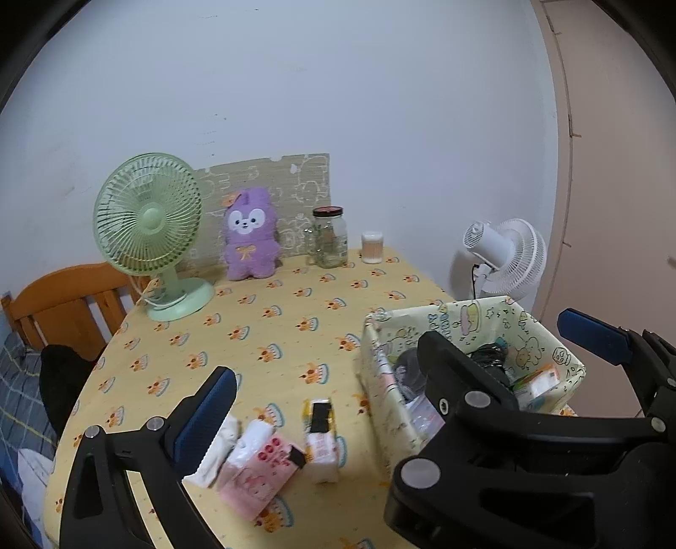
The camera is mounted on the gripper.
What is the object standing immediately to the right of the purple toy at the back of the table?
A glass jar with a dark lid
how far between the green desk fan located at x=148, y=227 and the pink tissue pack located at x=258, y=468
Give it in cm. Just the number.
38.7
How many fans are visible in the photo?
Two
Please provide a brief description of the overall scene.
A table with a yellow patterned cover stands against a pale wall and holds a fan, a plush toy, a glass jar, several small packages and a patterned storage bin filled with assorted items. A wooden chair is at the left, and black gripper parts extend into the foreground.
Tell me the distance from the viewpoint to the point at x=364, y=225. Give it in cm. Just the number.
74.2
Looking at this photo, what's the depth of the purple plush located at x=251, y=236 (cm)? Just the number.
56.7
